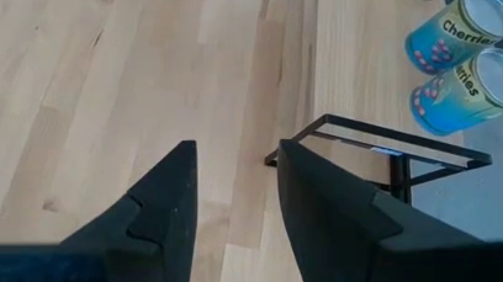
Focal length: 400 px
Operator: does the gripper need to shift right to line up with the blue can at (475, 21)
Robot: yes
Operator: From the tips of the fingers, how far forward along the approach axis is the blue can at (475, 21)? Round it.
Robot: The axial distance from the jaws to the blue can at (475, 21) is 33 centimeters.
